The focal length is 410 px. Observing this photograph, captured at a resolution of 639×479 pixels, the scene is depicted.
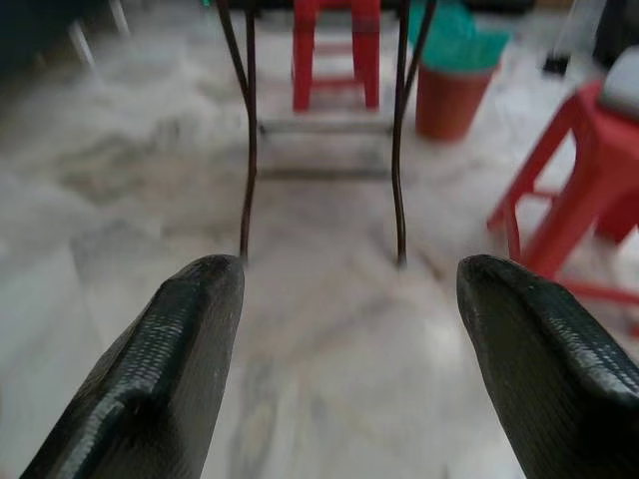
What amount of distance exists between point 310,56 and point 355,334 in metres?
0.987

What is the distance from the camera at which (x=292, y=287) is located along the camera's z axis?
0.976m

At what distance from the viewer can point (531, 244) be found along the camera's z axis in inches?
33.82

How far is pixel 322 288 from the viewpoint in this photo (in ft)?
3.197

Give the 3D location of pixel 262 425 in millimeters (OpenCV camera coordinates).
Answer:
(-119, 356, 768)

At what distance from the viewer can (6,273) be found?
3.281 feet

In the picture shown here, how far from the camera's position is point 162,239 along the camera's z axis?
1082mm

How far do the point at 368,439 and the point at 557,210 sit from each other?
0.583 m

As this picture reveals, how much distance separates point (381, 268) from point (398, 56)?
1.669 feet

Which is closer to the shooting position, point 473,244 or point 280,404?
point 280,404

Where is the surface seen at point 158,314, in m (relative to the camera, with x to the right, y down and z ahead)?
(-0.027, 0.012, 0.066)

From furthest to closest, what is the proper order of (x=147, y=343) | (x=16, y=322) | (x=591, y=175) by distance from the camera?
(x=16, y=322) > (x=591, y=175) > (x=147, y=343)

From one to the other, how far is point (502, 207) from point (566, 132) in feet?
0.853

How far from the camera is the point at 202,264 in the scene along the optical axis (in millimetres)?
86

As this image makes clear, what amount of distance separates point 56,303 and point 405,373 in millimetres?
813

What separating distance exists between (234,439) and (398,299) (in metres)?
0.462

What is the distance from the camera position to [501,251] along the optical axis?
106.7cm

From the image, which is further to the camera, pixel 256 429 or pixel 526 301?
pixel 256 429

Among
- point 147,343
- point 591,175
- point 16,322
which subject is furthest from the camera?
point 16,322

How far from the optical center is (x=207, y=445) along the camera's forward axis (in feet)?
0.248

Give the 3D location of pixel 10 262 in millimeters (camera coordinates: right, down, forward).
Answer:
(-799, 61, 1023)

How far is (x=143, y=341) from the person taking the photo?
0.060 metres

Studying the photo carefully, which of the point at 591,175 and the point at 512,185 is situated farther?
the point at 512,185
